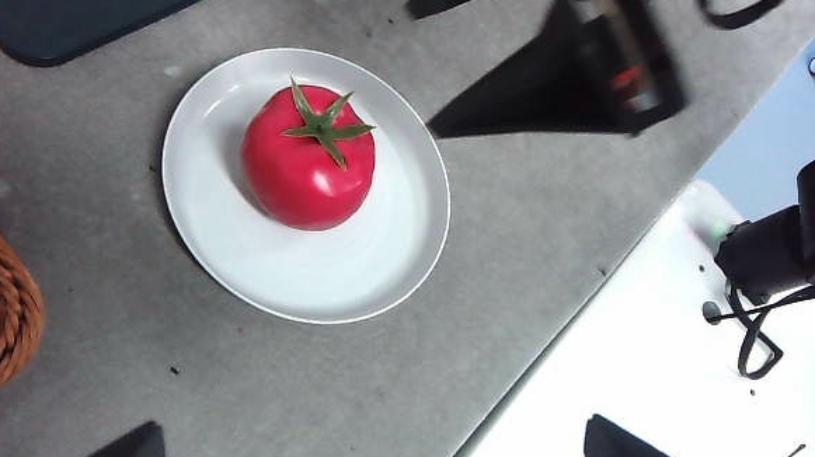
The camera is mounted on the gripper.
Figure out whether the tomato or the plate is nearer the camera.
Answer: the tomato
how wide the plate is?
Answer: 18.9 centimetres
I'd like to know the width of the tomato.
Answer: 7.8 centimetres
